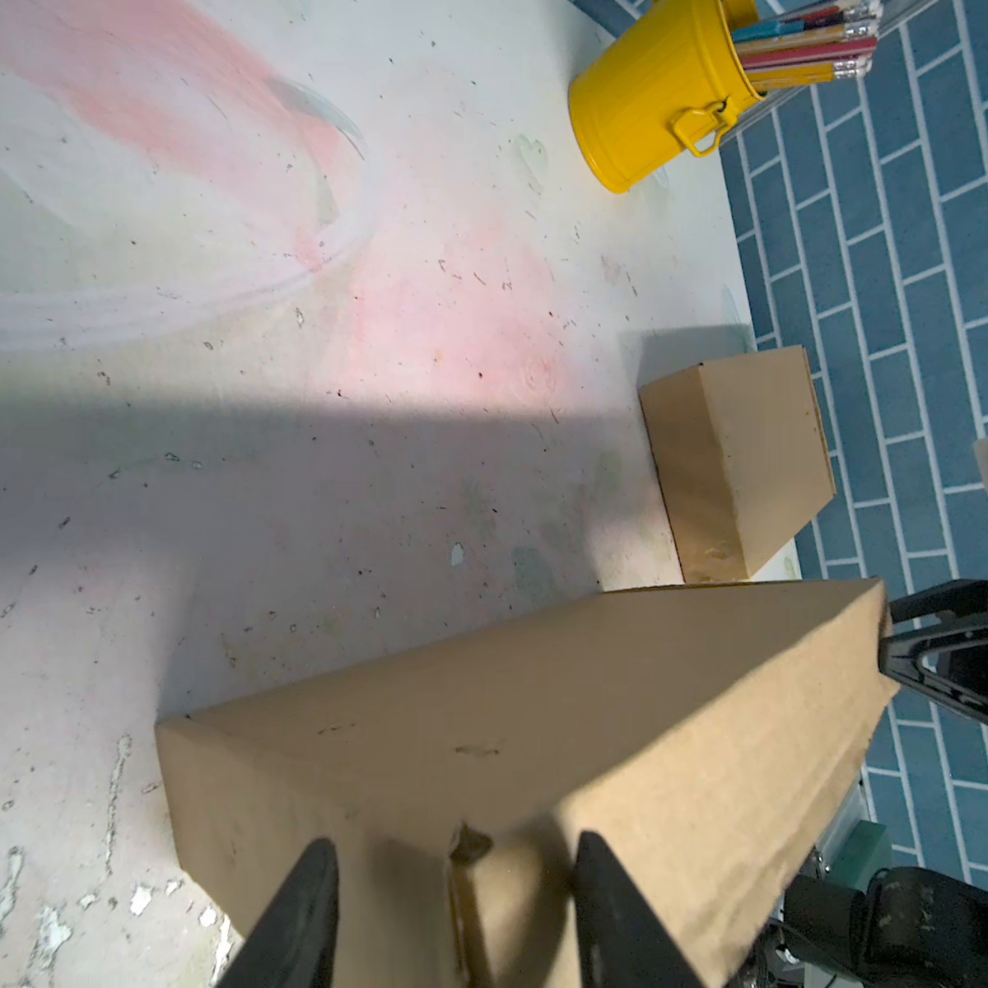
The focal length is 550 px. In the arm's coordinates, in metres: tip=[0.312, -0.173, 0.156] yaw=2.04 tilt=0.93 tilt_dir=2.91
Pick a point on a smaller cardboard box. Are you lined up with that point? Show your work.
Smaller cardboard box: pixel (736, 434)
Going straight down, the gripper lands at: (443, 861)
Offset right in the picture ~ 0.395 m
Offset up in the picture ~ 0.193 m
Picture right, in the arm's axes = (cos(yaw), sin(yaw)) = (cos(2.04), sin(2.04)) = (-0.452, 0.892)
Picture up, in the arm's axes = (-sin(yaw), cos(yaw)) = (-0.892, -0.452)
Move = offset right * picture right + offset up * picture up = 0.395 * (-0.452, 0.892) + 0.193 * (-0.892, -0.452) = (-0.351, 0.265) m
Target = tip + move = (0.312, -0.173) + (-0.351, 0.265) = (-0.039, 0.092) m
Distance to move = sqrt((-0.351)**2 + 0.265**2) = 0.440 m
Lined up (within 0.02 m)? 0.440 >= 0.02, so no
